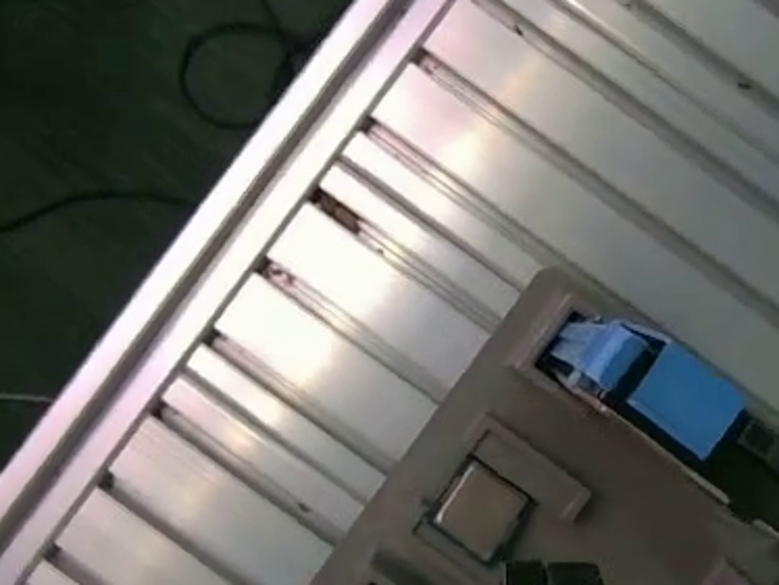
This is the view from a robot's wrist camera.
**Question:** Please work out how wide the chip is.
**Answer:** 0.033 m.

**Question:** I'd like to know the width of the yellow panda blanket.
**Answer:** The camera can't see the yellow panda blanket from here.

